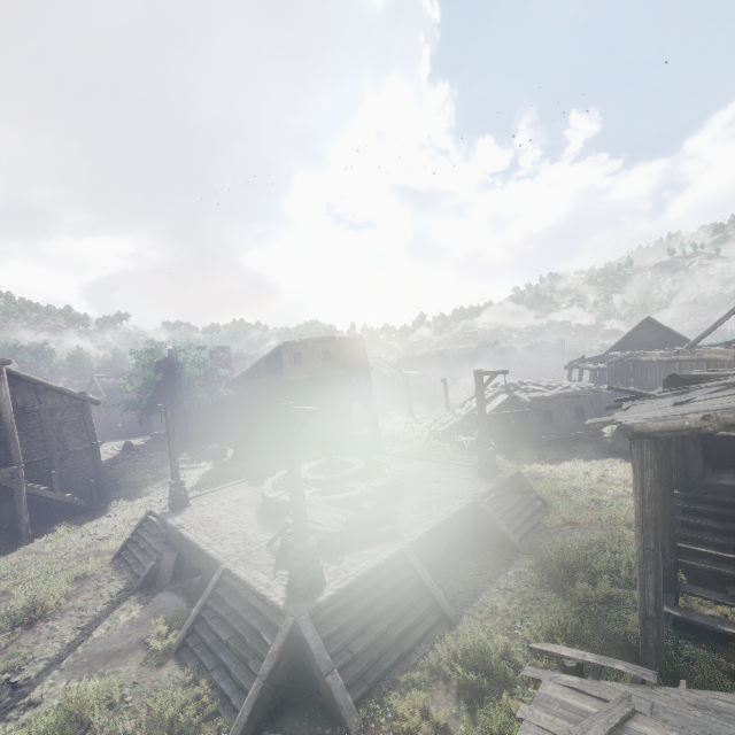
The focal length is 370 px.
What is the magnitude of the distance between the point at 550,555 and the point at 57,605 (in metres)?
16.7

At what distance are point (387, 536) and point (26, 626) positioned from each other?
1179cm

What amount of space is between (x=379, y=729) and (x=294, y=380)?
2426 centimetres

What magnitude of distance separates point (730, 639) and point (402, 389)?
6169 centimetres

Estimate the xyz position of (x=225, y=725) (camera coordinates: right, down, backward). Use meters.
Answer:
(-2.91, 7.35, -7.55)

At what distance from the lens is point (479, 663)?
849cm

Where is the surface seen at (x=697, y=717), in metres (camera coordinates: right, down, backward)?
(4.68, 4.95, -5.21)

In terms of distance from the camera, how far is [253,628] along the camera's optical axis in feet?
29.3

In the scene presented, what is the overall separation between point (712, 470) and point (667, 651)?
592cm

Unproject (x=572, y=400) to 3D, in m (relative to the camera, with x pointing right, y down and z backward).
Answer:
(14.85, 2.37, -26.62)

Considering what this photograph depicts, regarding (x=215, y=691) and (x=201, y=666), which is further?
(x=201, y=666)

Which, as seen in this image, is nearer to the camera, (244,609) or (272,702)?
(272,702)

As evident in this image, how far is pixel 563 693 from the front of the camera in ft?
20.2

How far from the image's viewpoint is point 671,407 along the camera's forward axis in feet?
26.3

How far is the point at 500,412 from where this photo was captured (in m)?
25.8

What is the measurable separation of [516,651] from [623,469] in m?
14.6

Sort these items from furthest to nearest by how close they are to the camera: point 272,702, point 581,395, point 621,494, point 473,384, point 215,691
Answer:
point 473,384 → point 581,395 → point 621,494 → point 215,691 → point 272,702

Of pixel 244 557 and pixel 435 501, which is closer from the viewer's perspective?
pixel 244 557

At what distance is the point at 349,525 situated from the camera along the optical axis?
12078 mm

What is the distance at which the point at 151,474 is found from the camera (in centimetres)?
2741

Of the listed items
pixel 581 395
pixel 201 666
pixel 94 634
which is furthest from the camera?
pixel 581 395

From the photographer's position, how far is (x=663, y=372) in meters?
29.2

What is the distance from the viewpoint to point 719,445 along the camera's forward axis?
1171 centimetres
